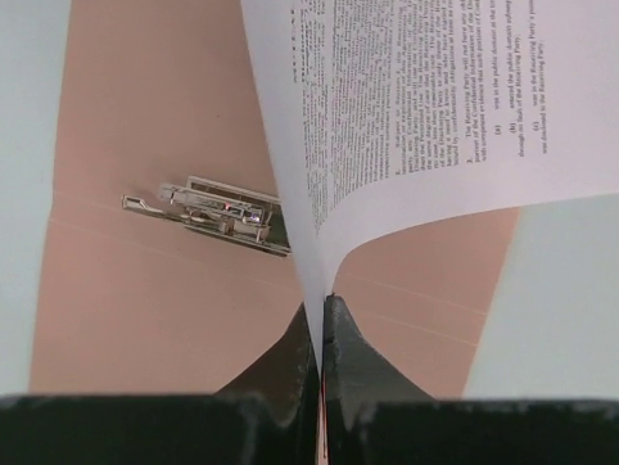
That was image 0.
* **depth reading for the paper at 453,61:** 10.4 inches.
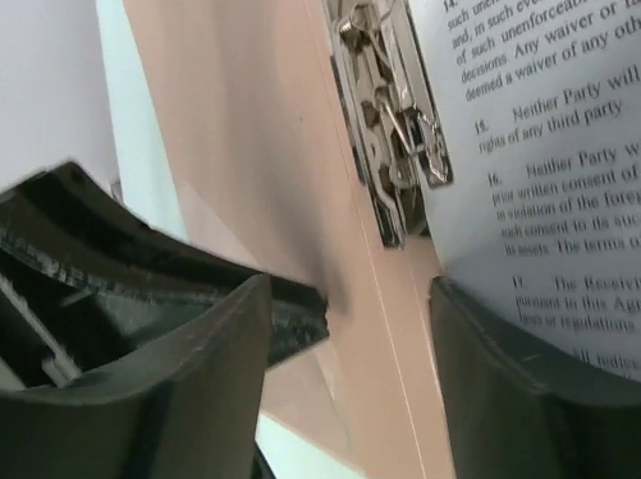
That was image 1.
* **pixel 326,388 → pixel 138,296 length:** 4.2 inches.
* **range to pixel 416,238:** 6.1 inches.
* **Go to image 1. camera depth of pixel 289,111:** 8.3 inches.
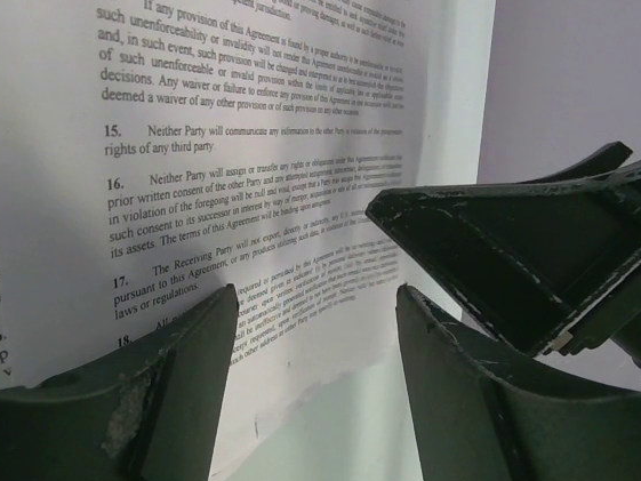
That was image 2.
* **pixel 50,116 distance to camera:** 3.8 inches.
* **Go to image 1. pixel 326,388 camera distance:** 9.6 inches.
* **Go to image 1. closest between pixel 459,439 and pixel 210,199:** Pixel 459,439.
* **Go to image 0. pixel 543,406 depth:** 1.4 inches.
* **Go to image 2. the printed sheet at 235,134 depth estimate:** 5.8 inches.
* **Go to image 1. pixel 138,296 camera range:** 7.0 inches.
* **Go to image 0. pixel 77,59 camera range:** 13.1 inches.
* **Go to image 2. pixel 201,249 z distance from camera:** 5.7 inches.
